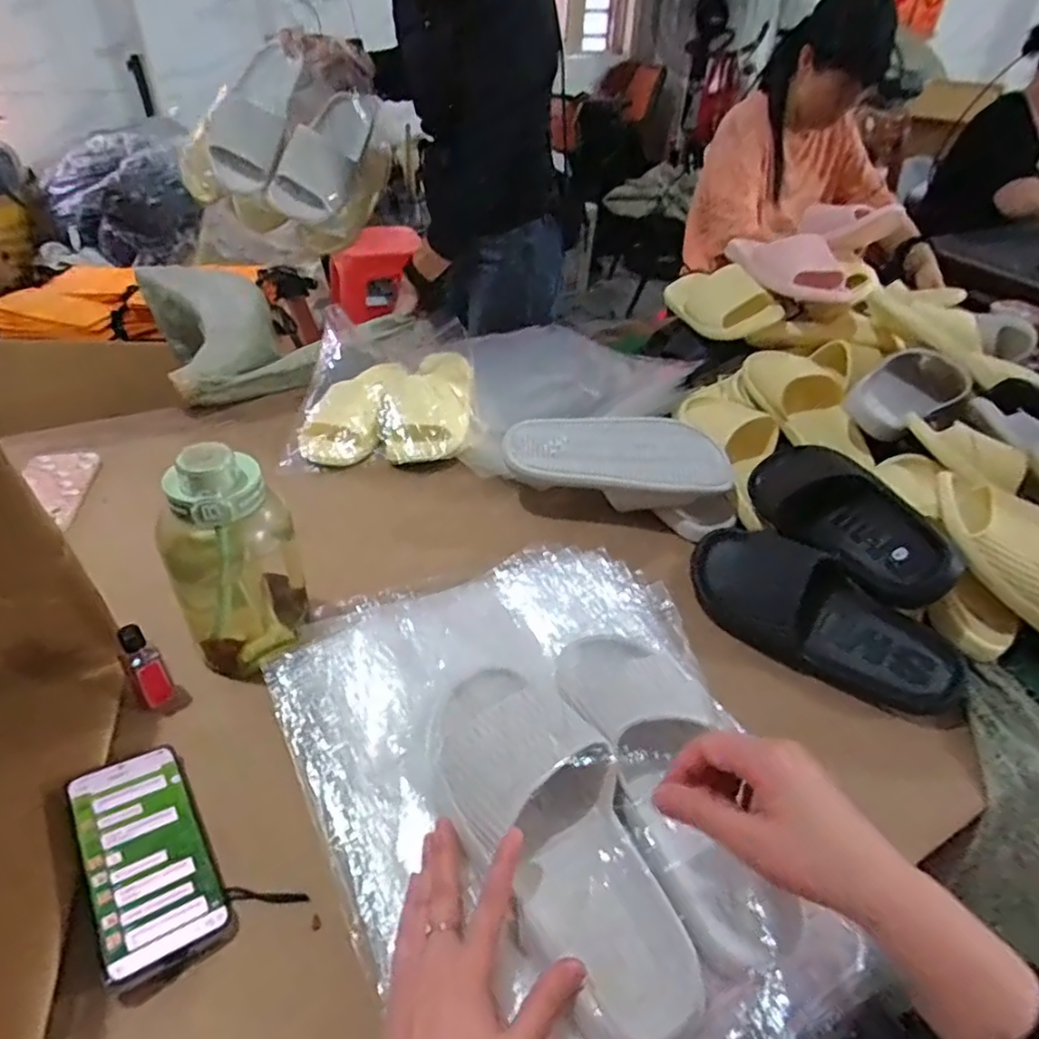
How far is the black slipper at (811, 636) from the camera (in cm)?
66.4
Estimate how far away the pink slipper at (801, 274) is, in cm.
100.6
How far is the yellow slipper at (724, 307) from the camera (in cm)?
104.6
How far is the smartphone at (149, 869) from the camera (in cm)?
46.8
